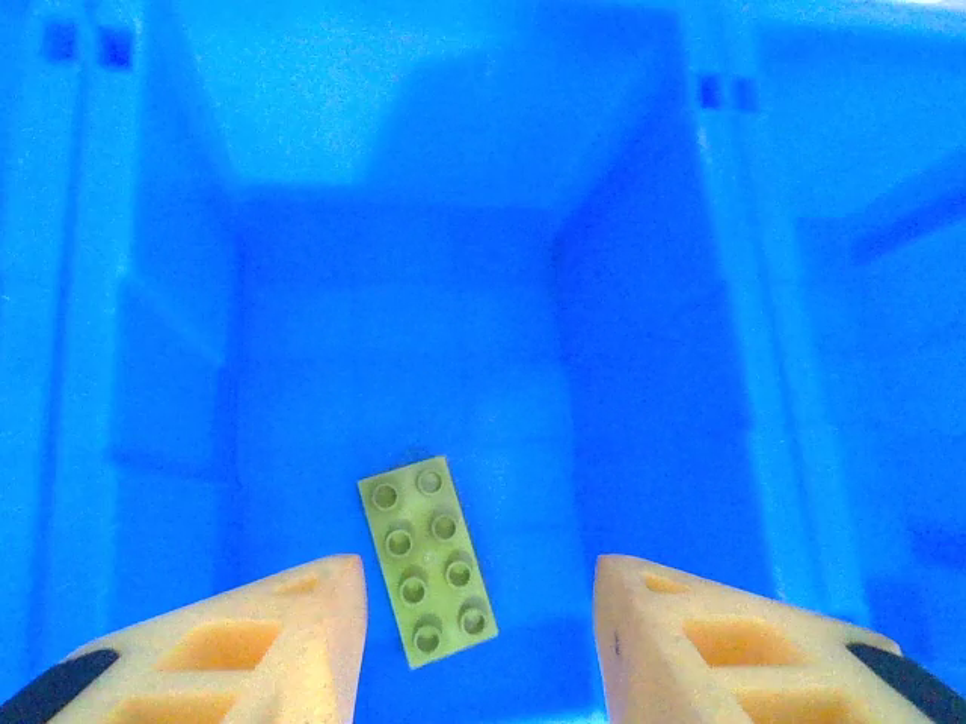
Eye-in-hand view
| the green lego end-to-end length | 63mm |
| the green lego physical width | 31mm |
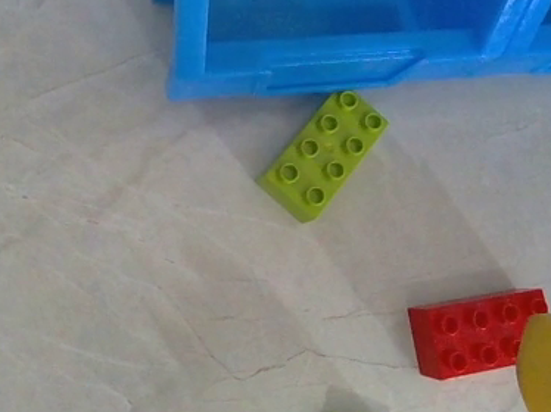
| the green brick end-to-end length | 66mm |
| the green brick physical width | 31mm |
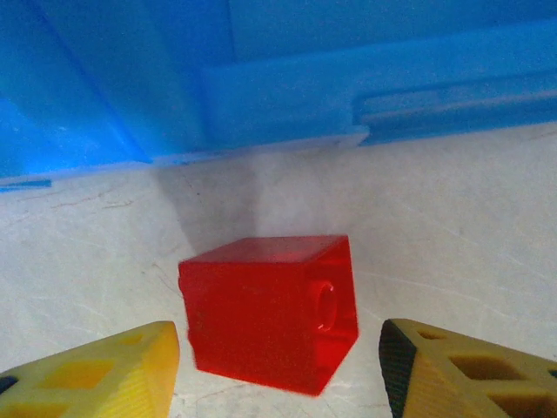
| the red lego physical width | 53mm |
